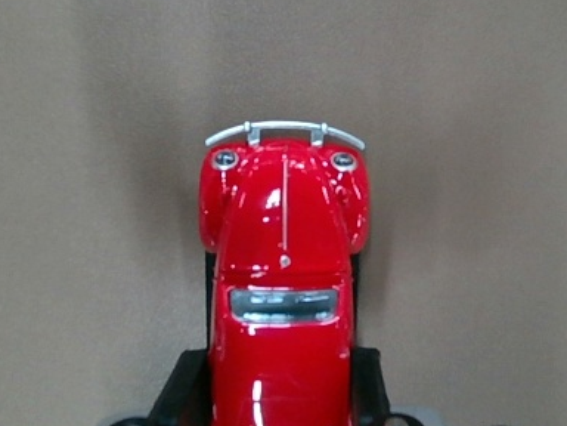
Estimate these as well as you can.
What's the spatial distance between the point at 411,225 and the point at 208,414? In cm, please.
Approx. 7.7 centimeters
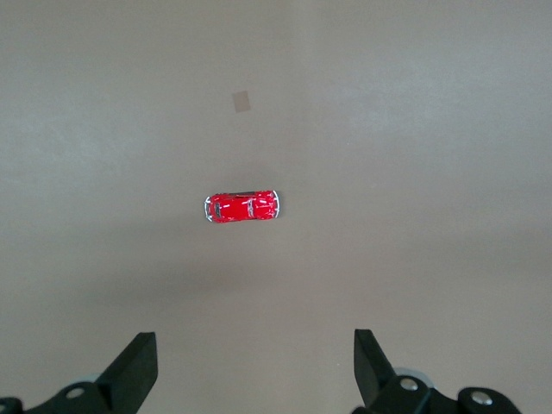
What's the spatial distance between the point at 166,123 and the point at 504,85? In cm, please.
Approx. 52.0 centimeters
